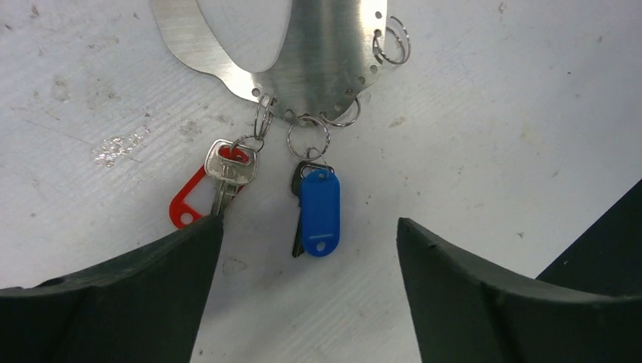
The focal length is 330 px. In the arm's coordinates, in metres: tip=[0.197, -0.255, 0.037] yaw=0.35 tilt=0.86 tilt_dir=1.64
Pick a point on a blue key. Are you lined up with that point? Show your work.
Blue key: pixel (319, 196)
Spot straight below the gripper: (293, 212)
Offset right in the image ≈ 0.011 m
Offset up in the image ≈ 0.010 m
Image right, in the arm's axes = (cos(yaw), sin(yaw)) = (cos(0.35), sin(0.35)) = (0.939, 0.343)
Image up, in the arm's axes = (-sin(yaw), cos(yaw)) = (-0.343, 0.939)
Move = offset right · image right + offset up · image up = 0.011 · (0.939, 0.343) + 0.010 · (-0.343, 0.939) = (0.007, 0.013) m
Goal = tip + move = (0.197, -0.255) + (0.007, 0.013) = (0.204, -0.242) m
Length of the move = √(0.007² + 0.013²) = 0.015 m
Lined up (within 0.02 m)? 0.015 < 0.02, so yes
